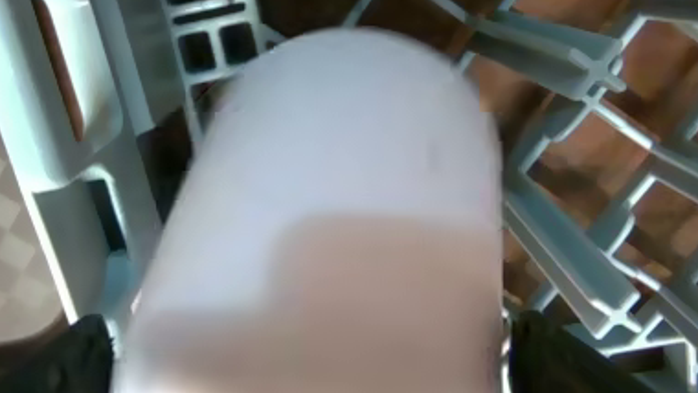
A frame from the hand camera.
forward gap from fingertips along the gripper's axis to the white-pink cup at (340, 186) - 0.8 centimetres.
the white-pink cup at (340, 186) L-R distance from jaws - 0.7 centimetres to the right.
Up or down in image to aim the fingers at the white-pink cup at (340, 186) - Up.
